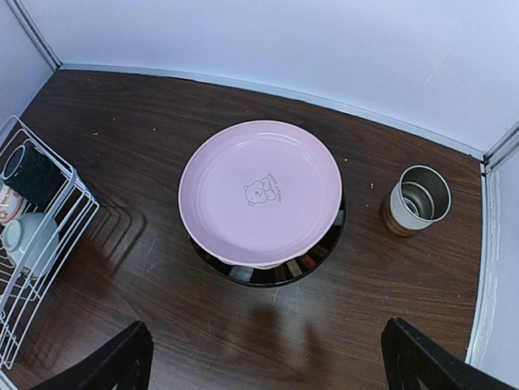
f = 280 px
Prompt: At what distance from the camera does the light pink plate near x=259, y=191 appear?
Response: 34.8 cm

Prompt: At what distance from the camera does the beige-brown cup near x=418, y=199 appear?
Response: 35.7 cm

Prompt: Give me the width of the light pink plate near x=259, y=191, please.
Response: 19.7 cm

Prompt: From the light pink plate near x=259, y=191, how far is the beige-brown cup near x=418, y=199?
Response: 22.9 cm

